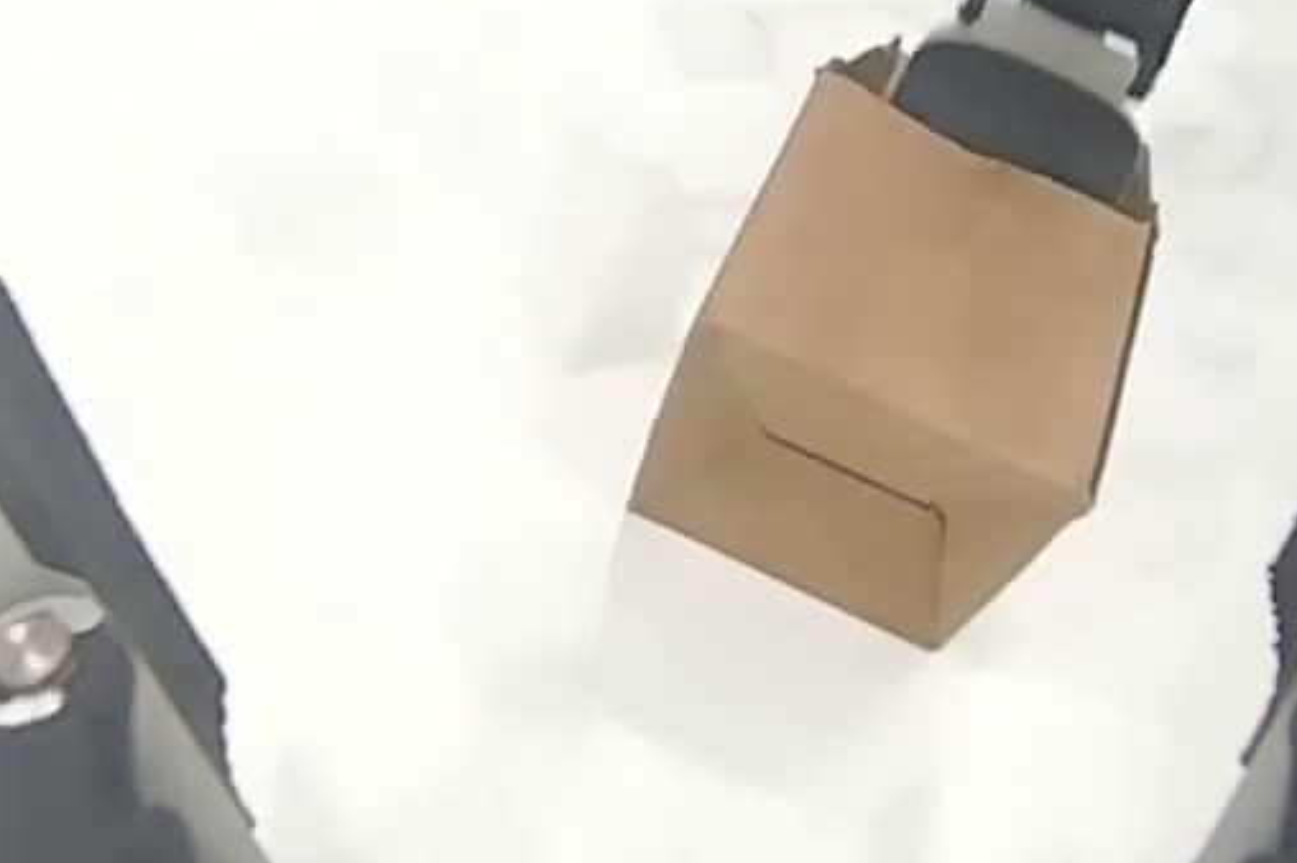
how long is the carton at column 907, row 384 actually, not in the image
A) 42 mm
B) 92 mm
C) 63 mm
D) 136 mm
D
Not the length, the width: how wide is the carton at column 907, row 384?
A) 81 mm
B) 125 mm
A
